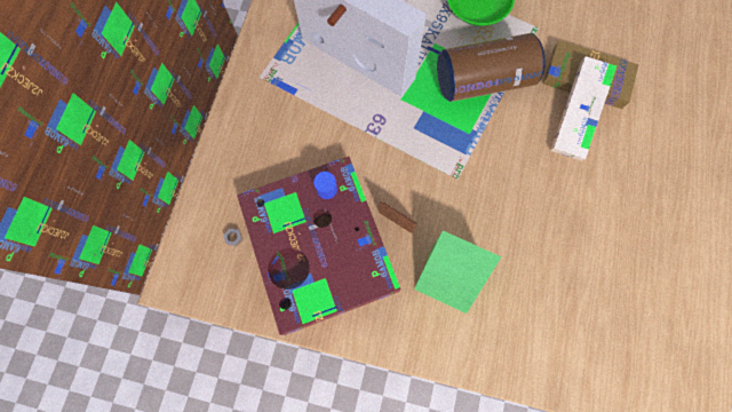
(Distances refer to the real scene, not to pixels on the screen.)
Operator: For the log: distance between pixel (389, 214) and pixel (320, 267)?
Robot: approx. 0.103 m
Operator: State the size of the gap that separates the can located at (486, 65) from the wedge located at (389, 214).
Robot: approx. 0.157 m
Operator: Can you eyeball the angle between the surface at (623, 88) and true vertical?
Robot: approx. 90 deg
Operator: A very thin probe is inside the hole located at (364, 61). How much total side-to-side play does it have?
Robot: approx. 0.036 m
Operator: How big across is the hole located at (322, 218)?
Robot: approx. 0.023 m
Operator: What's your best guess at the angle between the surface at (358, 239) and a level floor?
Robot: approx. 0 deg
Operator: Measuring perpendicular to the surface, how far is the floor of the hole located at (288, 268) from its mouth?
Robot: approx. 0.028 m
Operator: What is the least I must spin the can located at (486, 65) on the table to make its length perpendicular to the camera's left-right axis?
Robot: approx. 80 deg
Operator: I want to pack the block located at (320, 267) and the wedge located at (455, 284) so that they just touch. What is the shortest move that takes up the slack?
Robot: approx. 0.018 m
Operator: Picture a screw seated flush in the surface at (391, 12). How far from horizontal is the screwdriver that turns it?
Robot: approx. 90 deg
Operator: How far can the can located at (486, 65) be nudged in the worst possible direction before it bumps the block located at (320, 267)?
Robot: approx. 0.149 m
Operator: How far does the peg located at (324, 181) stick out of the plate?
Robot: approx. 0.026 m
